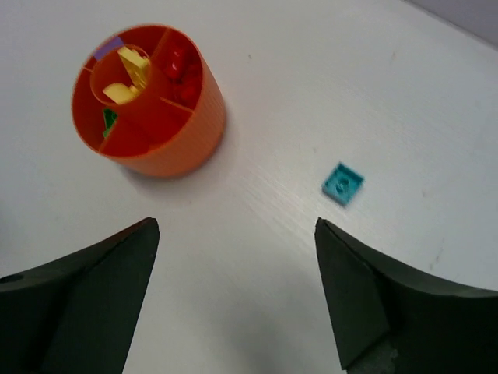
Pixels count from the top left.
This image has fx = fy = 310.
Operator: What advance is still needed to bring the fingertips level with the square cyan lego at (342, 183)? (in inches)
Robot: 5.0 inches.
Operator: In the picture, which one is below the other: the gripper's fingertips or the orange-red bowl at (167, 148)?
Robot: The gripper's fingertips.
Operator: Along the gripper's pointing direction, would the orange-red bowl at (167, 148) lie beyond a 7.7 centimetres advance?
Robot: Yes.
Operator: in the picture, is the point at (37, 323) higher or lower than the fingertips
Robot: Lower.
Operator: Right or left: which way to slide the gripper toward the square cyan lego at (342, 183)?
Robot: Right.
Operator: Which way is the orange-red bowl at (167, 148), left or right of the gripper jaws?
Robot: Left.
